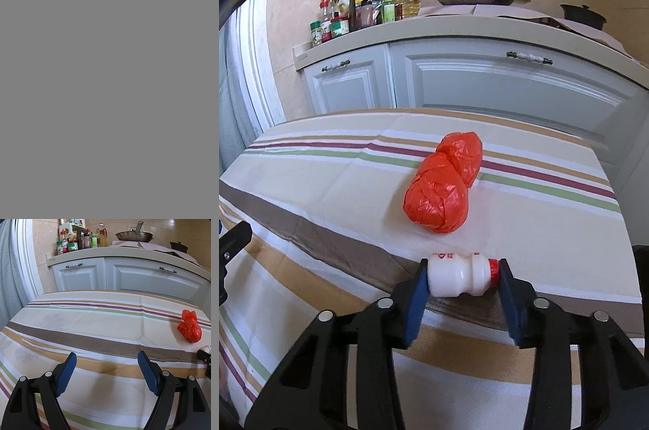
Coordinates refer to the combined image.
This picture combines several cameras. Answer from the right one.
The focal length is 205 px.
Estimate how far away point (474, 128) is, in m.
0.251
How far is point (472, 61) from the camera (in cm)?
43.2
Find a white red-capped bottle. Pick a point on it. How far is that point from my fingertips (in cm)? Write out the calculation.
Where the fingertips would meet: pixel (466, 270), depth ≈ 12.9 cm
White red-capped bottle: pixel (460, 277), depth ≈ 10.4 cm
Ahead = object depth - fingertip depth = 10.4 - 12.9 = -2.5 cm
Right of the fingertips ≈ -0.3 cm
Down from the fingertips ≈ -0.4 cm
Straight-line distance = sqrt(ahead^2 + right^2 + down^2) = sqrt((-2.5)^2 + (-0.3)^2 + (-0.4)^2) = 2.5 cm
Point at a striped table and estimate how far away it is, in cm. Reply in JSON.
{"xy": [564, 232], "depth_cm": 15.0}
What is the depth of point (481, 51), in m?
0.402
